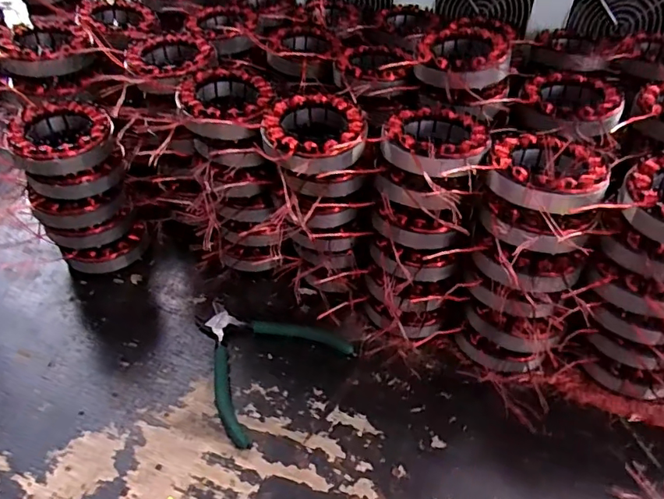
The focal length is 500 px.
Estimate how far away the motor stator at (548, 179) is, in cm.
37.7
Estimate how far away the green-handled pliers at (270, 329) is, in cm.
45.6
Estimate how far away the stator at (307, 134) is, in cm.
41.7
